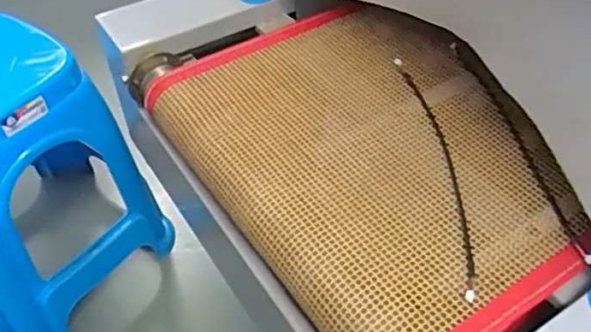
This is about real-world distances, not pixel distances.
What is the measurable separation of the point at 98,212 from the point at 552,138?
104.3 centimetres

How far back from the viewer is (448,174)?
1.675 ft

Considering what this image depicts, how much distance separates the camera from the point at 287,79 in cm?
61.2

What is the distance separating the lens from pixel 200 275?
115.9 centimetres

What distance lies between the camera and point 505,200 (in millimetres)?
486

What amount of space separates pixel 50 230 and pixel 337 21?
925mm

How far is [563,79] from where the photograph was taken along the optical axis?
0.43 meters

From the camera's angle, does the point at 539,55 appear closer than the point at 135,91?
Yes

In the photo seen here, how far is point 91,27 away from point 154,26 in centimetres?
144.3

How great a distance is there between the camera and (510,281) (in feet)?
1.42

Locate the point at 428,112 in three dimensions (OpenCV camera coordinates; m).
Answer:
(0.125, -0.050, 0.556)

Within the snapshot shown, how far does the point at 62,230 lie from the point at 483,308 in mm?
1095

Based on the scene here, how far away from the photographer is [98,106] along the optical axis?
0.95 m

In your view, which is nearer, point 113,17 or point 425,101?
point 425,101

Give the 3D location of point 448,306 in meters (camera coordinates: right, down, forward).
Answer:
(0.108, 0.099, 0.416)

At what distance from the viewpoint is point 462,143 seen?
0.53 metres

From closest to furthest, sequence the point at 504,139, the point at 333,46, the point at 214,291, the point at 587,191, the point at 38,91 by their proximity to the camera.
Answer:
the point at 587,191 → the point at 504,139 → the point at 333,46 → the point at 38,91 → the point at 214,291

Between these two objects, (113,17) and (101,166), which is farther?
(101,166)

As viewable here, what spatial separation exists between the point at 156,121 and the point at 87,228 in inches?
30.49

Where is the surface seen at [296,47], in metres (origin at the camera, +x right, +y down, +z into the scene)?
(0.001, -0.127, 0.633)

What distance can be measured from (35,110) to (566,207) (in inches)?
27.64

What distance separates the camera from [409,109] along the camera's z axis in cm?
56.3

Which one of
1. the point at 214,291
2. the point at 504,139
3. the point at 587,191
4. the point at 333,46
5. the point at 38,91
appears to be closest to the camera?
the point at 587,191
